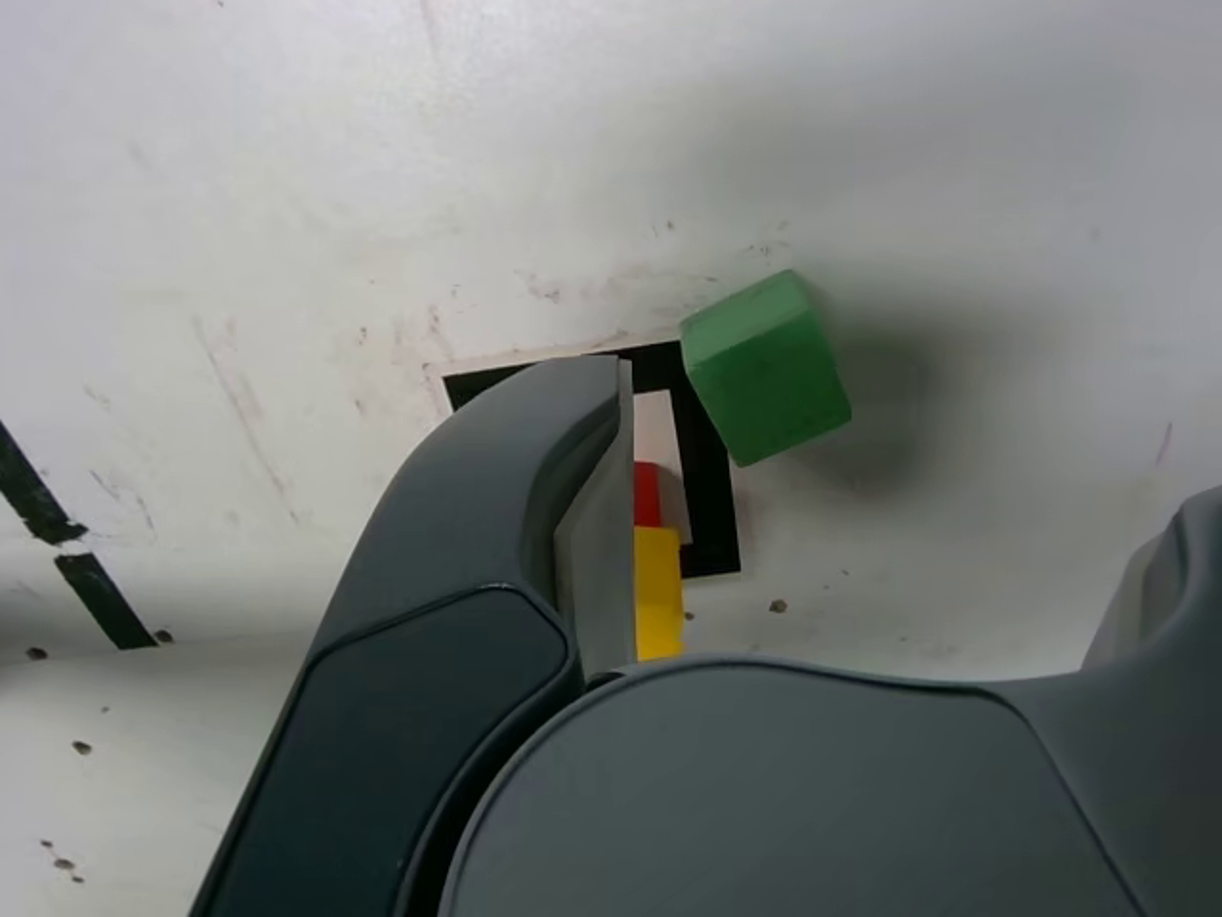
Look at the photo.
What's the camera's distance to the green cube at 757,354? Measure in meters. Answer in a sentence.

The green cube at 757,354 is at a depth of 0.220 meters.

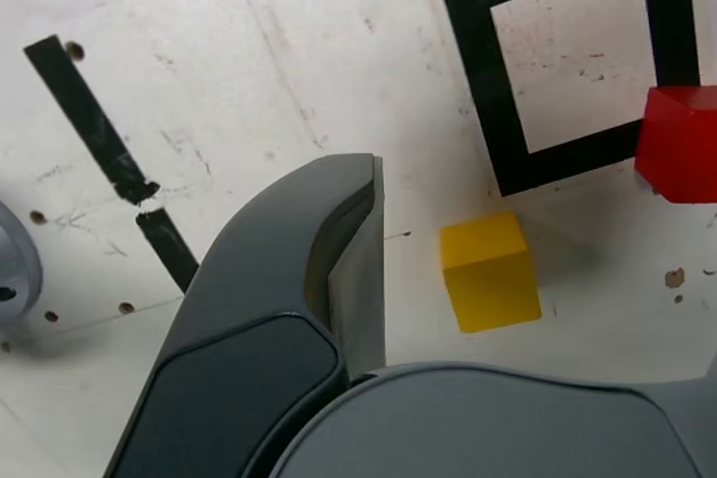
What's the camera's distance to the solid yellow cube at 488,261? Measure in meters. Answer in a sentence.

The solid yellow cube at 488,261 is at a depth of 0.236 meters.

